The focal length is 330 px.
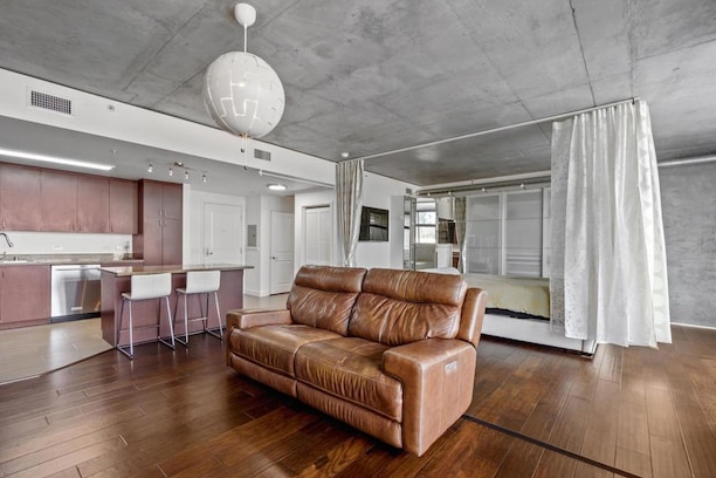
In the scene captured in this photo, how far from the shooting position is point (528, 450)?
1922 millimetres

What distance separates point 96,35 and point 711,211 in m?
7.70

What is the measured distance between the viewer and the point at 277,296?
740 cm

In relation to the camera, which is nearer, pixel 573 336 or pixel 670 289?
pixel 573 336

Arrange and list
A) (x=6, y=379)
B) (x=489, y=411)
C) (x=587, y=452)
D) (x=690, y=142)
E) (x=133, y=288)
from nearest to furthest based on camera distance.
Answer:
(x=587, y=452) < (x=489, y=411) < (x=6, y=379) < (x=133, y=288) < (x=690, y=142)

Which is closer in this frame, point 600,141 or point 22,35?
point 22,35

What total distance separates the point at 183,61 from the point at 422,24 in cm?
194

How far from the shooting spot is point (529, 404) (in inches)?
97.2

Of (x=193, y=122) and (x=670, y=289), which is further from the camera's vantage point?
(x=670, y=289)

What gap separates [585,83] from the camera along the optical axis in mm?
2971

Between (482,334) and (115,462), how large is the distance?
3.91 m

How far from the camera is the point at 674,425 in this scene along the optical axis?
85.8 inches

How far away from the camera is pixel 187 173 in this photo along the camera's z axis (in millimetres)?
5263

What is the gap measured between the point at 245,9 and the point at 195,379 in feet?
9.47

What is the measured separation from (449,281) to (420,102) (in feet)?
6.53

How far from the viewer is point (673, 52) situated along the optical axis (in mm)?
2447

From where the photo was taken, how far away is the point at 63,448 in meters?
1.92

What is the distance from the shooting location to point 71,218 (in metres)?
5.32

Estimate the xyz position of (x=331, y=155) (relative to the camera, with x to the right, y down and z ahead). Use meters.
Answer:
(-0.44, -1.42, 5.62)

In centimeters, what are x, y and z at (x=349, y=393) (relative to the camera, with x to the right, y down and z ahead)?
(-5, 94, 202)

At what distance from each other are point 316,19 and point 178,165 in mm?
3425

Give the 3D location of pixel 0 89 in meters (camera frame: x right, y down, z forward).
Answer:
(-2.99, -1.25, 2.81)

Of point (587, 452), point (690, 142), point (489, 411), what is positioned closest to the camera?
point (587, 452)
